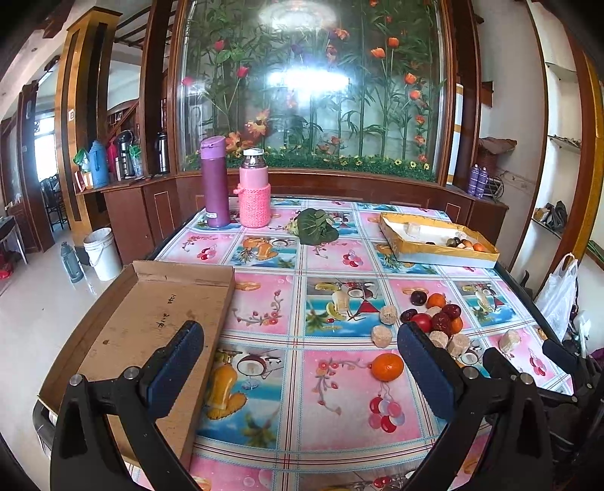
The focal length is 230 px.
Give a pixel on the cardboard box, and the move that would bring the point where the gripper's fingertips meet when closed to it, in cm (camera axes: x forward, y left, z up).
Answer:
(151, 321), offset (14.3, 21.4, -6.2)

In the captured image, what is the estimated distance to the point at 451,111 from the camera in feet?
3.53

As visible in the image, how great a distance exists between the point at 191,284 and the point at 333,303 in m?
0.23

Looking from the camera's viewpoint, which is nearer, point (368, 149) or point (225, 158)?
point (225, 158)

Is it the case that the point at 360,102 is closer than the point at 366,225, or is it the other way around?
the point at 366,225

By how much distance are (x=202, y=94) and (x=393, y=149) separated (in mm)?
1304

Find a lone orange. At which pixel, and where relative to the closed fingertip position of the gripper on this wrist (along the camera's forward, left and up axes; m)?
[387, 366], offset (0.086, -0.093, -0.086)

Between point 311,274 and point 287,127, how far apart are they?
3.934 feet

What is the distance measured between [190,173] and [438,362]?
1.58 meters

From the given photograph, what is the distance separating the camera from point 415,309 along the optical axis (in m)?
0.31

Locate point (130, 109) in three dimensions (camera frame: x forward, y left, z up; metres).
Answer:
(1.218, 1.389, 1.178)

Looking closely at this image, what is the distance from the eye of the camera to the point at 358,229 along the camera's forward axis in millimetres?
577

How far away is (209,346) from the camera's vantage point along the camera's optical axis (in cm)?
25.6

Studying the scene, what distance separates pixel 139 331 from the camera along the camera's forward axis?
0.831ft

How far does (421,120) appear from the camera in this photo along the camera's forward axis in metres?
1.21

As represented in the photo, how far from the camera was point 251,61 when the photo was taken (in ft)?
3.35

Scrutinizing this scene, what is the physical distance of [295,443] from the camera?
6.42 inches

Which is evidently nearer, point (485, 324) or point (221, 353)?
point (221, 353)

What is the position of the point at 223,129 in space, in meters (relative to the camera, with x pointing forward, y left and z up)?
(1.265, 0.490, 0.790)
